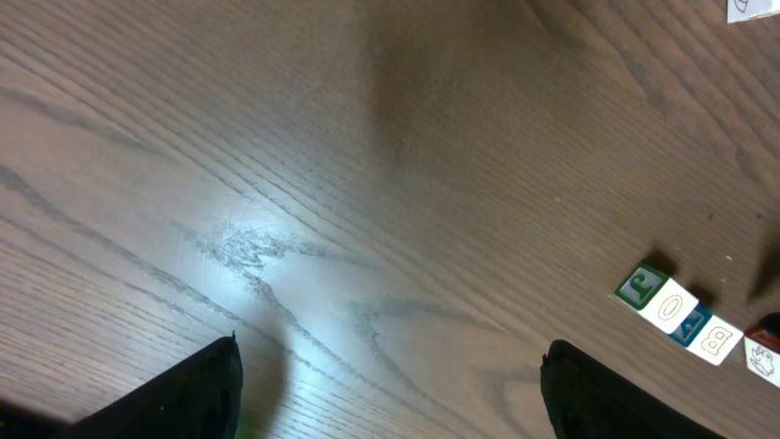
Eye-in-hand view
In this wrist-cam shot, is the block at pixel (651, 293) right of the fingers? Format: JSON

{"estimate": true}

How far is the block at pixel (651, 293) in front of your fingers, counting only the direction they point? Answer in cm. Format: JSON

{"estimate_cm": 14.2}

